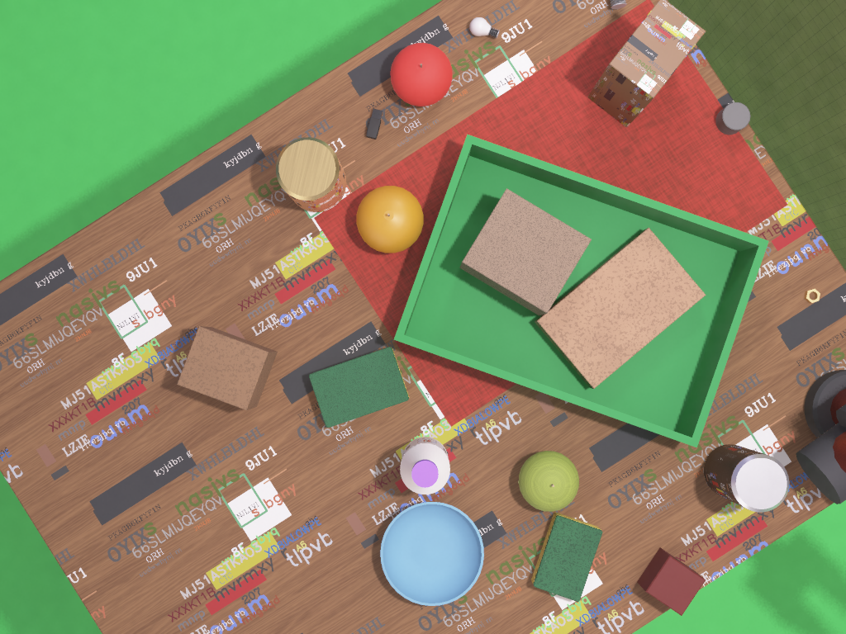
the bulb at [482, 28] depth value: 4.1 ft
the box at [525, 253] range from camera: 3.9 ft
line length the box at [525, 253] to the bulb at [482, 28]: 1.0 ft
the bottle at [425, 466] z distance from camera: 3.7 ft
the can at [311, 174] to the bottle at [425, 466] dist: 1.2 ft
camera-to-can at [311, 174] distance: 3.8 ft
